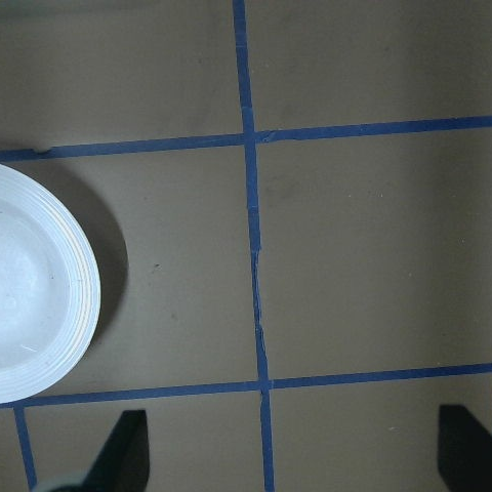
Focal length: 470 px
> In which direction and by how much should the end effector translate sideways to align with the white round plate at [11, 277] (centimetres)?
left 23.5 centimetres
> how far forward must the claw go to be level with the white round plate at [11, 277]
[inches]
10.8 inches
